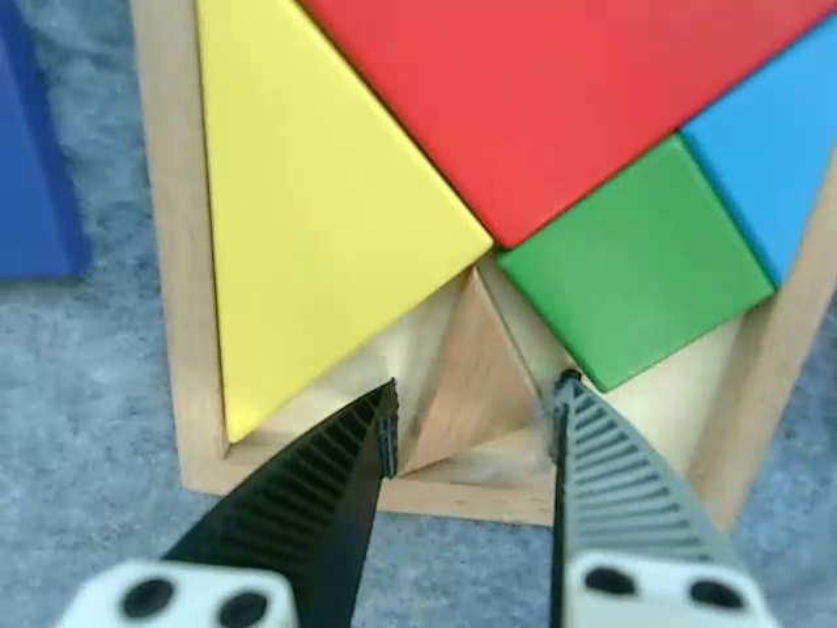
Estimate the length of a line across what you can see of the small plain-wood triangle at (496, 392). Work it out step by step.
True span: about 2.1 cm
Edges: (435, 369), (532, 406)
Apparent span = sqrt((532 - 435)^2 + (406 - 369)^2) = 104 px
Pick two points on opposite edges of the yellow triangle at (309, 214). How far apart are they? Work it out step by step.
True span: about 4.4 cm
Edges: (212, 221), (462, 204)
Apparent span = sqrt((462 - 212)^2 + (221 - 204)^2) = 251 px
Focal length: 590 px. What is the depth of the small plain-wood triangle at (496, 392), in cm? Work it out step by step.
Distance from the camera = focal length * true span / apparent span = 590 * 2.1 / 104 = 11.9 cm
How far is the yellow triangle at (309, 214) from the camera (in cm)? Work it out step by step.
Distance from the camera = focal length * true span / apparent span = 590 * 4.4 / 251 = 10.3 cm
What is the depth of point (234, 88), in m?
0.10
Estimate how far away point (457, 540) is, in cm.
14.1
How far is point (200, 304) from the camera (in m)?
0.11
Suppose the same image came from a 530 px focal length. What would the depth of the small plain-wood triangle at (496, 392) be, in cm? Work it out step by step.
Distance from the camera = focal length * true span / apparent span = 530 * 2.1 / 104 = 10.7 cm
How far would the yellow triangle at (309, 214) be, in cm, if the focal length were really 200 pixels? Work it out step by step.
Distance from the camera = focal length * true span / apparent span = 200 * 4.4 / 251 = 3.5 cm
